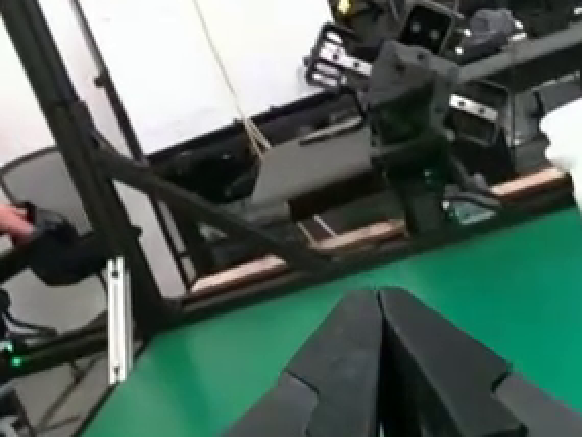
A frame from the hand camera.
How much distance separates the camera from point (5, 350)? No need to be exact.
The scene depth at point (5, 350) is 92 cm.
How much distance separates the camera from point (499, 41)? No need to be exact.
The scene depth at point (499, 41) is 113 cm.
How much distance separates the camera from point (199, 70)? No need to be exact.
The scene depth at point (199, 70) is 348 cm.
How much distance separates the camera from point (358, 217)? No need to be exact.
The scene depth at point (358, 217) is 99 cm.
